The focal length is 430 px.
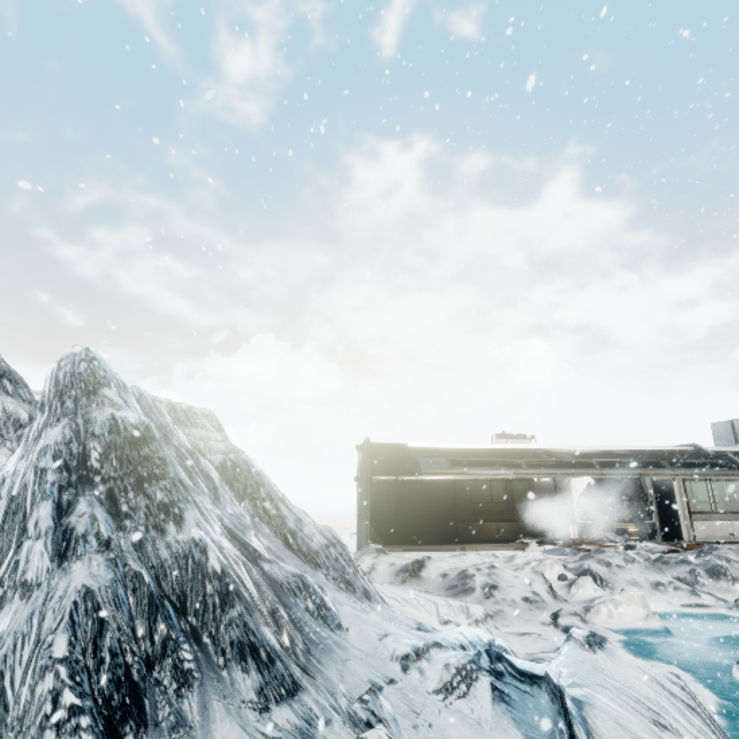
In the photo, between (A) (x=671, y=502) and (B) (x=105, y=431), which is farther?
(A) (x=671, y=502)

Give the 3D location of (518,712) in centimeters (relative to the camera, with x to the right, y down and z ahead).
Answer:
(157, 363, 451)

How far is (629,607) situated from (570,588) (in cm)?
151

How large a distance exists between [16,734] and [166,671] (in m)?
0.98

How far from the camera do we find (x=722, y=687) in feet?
25.5

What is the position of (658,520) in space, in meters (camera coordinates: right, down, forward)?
(12.85, 6.74, 19.00)

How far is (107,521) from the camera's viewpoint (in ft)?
15.0

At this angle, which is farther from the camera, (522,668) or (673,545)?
(673,545)

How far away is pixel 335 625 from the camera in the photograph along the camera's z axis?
5.57m

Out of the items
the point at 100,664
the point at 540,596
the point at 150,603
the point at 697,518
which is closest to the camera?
the point at 100,664

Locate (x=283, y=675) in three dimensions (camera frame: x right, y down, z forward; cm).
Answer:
(-77, 274, 385)

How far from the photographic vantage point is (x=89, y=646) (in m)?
3.55

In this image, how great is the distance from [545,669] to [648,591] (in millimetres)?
10732

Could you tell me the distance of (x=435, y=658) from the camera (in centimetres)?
510

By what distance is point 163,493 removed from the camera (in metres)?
5.06

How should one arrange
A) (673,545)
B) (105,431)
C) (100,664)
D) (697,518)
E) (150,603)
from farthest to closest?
1. (697,518)
2. (673,545)
3. (105,431)
4. (150,603)
5. (100,664)

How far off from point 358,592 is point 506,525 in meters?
13.0

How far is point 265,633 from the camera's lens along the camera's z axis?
4.12 metres

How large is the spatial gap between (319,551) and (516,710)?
12.8 feet

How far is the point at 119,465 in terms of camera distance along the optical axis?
5.25 metres

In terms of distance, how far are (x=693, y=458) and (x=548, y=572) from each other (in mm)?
14691

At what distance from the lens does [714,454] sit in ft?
72.8

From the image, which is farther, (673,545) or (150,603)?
(673,545)
